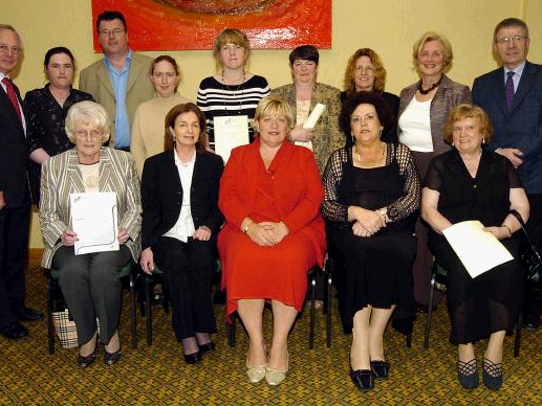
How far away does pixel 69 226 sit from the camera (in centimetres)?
342

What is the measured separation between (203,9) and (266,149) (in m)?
1.97

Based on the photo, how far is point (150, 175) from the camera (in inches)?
139

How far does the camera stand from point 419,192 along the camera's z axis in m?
3.38

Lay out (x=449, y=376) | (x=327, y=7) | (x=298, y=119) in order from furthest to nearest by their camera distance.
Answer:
(x=327, y=7), (x=298, y=119), (x=449, y=376)

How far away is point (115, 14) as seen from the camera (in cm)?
410

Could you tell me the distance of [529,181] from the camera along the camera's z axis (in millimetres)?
3743

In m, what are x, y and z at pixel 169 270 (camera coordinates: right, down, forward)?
(-0.60, 0.40, 3.31)

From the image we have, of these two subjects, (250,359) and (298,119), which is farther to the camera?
(298,119)

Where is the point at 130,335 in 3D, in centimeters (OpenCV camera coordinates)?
(-96, 90, 379)

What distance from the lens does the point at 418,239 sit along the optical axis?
396cm

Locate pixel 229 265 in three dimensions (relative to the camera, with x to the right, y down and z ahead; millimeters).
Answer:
(-243, 361, 3229)

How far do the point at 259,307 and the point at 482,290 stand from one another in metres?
1.25

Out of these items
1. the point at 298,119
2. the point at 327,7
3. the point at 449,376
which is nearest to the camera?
the point at 449,376

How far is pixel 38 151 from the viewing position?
3749mm

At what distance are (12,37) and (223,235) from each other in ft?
6.18

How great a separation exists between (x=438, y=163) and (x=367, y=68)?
35.8 inches

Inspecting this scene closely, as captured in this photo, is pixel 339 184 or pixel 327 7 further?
pixel 327 7

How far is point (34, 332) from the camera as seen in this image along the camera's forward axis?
12.5 feet

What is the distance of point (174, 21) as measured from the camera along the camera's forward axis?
4.83m

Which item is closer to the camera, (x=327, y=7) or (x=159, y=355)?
(x=159, y=355)

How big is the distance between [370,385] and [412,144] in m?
1.67

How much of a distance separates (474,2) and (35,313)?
439 centimetres
